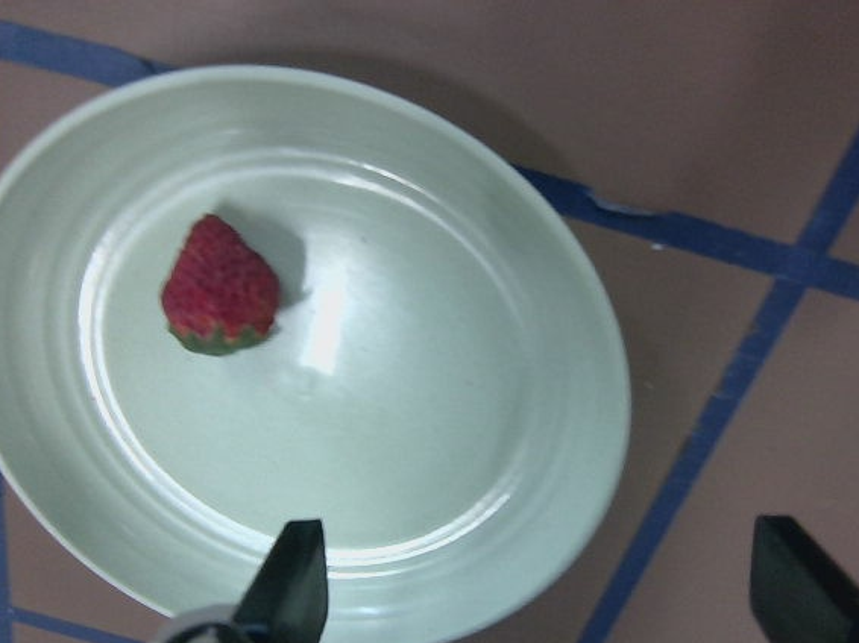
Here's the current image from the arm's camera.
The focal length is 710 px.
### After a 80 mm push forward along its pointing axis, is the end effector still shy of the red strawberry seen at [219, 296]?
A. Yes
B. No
B

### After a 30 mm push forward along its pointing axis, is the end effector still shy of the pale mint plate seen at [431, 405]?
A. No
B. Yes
B

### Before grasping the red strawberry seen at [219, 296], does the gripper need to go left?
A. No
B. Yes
B

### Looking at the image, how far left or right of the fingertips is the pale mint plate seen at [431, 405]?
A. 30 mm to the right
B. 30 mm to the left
B

